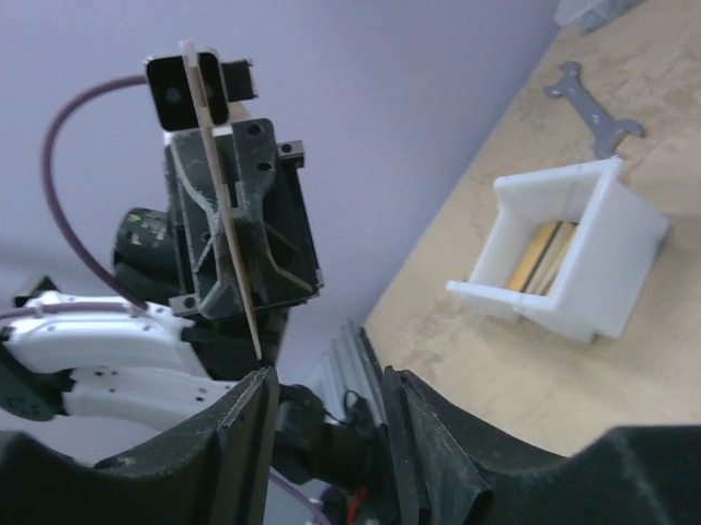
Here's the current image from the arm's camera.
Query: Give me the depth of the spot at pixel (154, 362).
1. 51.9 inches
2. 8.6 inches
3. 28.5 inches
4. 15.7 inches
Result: 4
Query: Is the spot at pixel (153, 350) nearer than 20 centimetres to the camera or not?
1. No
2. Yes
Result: 1
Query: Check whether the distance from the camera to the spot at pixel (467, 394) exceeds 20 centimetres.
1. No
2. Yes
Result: 2
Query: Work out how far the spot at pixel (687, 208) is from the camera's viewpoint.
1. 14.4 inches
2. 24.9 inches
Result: 1
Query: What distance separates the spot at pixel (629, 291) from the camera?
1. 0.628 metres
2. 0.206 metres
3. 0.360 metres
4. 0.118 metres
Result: 3
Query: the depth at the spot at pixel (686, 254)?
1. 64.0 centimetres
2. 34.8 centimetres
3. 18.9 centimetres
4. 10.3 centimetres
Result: 2
